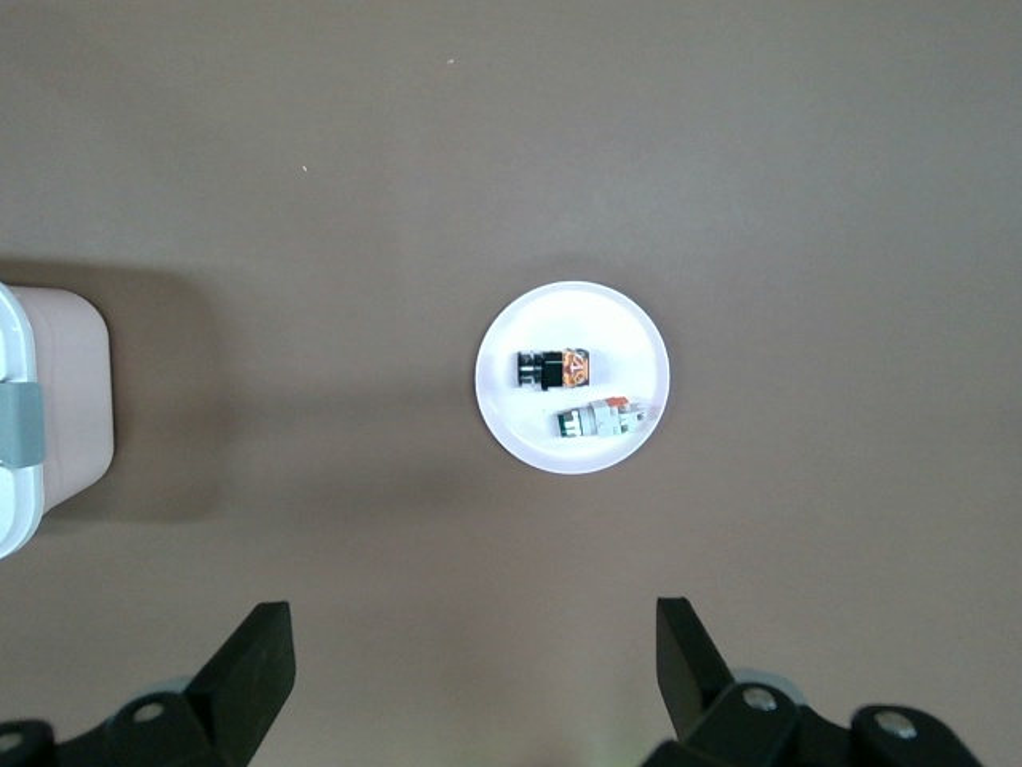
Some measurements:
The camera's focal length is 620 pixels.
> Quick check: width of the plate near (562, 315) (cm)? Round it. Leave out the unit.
19
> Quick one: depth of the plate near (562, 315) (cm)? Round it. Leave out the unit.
59
